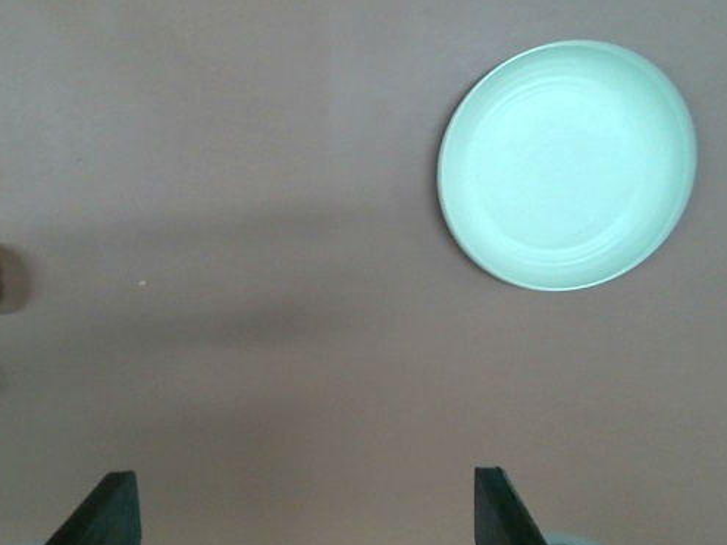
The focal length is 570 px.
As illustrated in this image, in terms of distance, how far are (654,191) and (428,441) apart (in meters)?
0.332

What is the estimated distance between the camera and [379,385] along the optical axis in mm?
597

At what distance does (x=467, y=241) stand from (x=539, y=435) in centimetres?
22.4

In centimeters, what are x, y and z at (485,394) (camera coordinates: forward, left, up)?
(59.3, -12.6, -12.6)

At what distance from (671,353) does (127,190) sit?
0.571 m

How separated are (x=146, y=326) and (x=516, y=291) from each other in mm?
387

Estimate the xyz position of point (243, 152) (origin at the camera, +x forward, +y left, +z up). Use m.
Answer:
(0.555, 0.119, 0.118)

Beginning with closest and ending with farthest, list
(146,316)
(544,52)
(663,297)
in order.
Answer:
1. (544,52)
2. (663,297)
3. (146,316)

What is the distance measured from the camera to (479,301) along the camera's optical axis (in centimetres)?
57.2

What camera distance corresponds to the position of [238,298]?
1.926ft

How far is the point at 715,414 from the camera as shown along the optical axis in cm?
58.2

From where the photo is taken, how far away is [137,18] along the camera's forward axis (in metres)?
0.533

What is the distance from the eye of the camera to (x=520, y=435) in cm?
59.9

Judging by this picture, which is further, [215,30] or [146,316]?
[146,316]

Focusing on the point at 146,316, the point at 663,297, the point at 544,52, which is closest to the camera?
the point at 544,52

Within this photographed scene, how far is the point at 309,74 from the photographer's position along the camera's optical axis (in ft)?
1.755

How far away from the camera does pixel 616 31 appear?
0.512 m

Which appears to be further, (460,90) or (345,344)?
(345,344)

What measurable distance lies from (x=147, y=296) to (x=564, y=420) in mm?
455

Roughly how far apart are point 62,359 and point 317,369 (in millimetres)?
285

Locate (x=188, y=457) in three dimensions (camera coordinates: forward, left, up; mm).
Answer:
(629, 196, -208)

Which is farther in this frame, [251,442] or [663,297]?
[251,442]

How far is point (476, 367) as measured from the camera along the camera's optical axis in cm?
58.7
